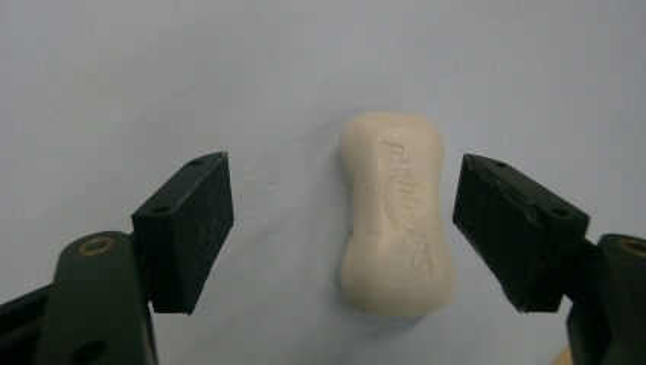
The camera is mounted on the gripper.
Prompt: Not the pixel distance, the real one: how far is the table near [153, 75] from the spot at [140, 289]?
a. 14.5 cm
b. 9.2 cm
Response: a

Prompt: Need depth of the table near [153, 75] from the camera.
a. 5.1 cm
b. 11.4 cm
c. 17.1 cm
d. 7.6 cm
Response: c

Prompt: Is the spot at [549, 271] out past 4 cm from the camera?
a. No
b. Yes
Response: b

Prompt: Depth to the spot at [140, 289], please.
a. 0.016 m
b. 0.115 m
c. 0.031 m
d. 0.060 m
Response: d

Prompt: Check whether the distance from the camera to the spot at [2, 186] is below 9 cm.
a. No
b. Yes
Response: a

